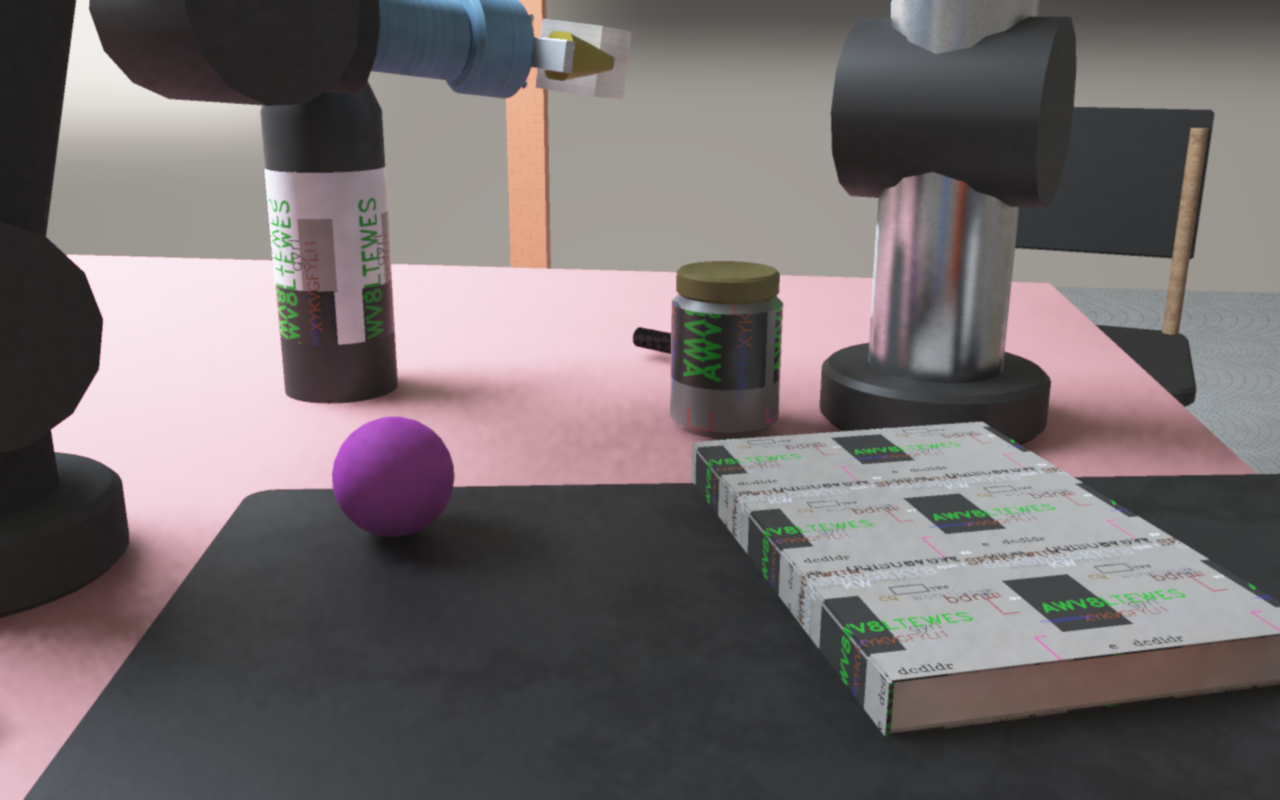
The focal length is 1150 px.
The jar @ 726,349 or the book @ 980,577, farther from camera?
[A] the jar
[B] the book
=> A
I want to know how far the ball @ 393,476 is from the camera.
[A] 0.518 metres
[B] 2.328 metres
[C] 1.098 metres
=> A
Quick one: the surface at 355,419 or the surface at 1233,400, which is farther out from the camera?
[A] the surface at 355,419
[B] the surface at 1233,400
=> B
